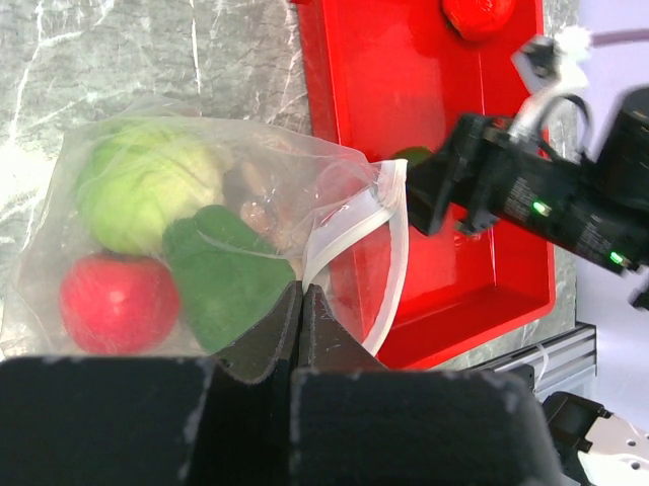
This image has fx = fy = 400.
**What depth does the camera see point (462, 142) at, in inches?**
From where the picture was taken, point (462, 142) is about 11.4 in away.

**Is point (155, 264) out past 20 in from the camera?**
No

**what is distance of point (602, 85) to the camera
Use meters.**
Along the camera's viewing axis, point (602, 85) is 0.632 m out.

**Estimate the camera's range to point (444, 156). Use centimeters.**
Along the camera's viewing axis, point (444, 156) is 30.6 cm out.

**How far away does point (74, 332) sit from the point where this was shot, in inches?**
In camera coordinates, point (74, 332) has a depth of 10.3 in.

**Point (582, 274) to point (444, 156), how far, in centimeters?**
The real-world distance between point (582, 274) and point (444, 156) is approximately 54.8 cm.

